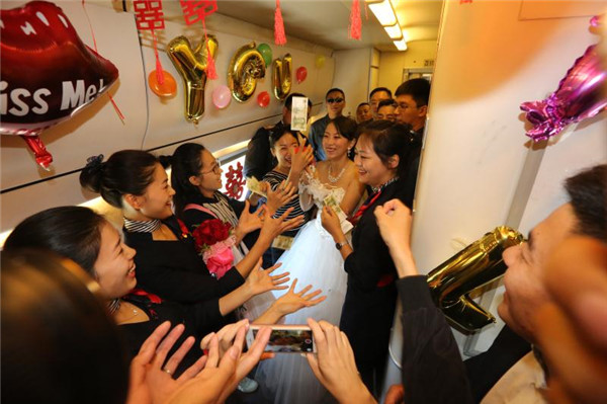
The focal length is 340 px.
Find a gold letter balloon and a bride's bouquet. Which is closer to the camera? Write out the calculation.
Gold letter balloon: pixel (470, 277), depth ≈ 89.4 cm
Bride's bouquet: pixel (215, 245), depth ≈ 140.7 cm
Depths: 89.4 < 140.7
Answer: gold letter balloon
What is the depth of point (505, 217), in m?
0.943
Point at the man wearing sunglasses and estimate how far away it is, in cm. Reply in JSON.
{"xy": [322, 124], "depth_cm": 317.4}
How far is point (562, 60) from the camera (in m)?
0.779
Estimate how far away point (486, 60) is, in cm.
84.6
